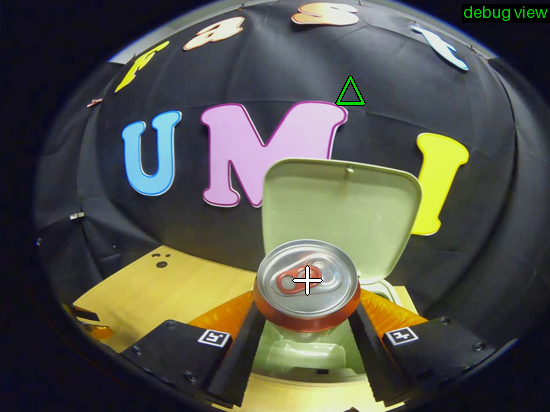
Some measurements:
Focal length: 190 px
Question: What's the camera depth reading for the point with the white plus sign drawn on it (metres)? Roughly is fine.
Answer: 0.09

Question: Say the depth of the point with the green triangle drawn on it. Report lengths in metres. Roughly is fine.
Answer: 0.29

